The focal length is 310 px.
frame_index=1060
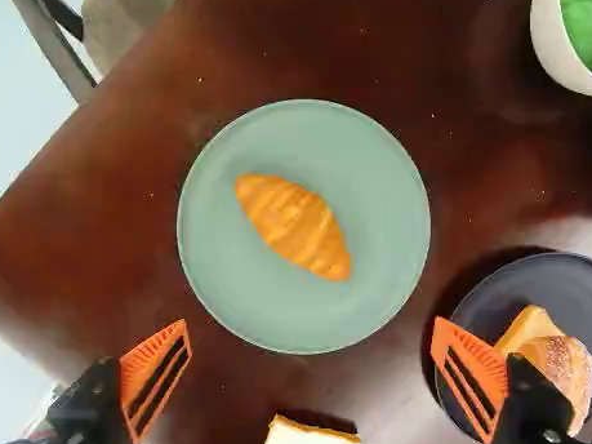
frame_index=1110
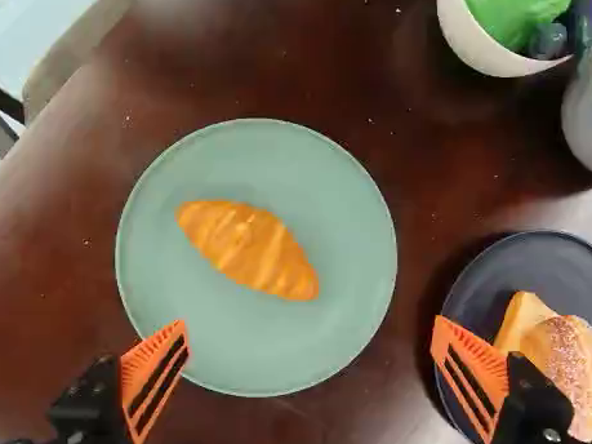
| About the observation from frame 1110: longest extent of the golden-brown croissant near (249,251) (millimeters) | 133 |
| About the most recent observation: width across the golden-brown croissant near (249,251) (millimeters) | 67 |
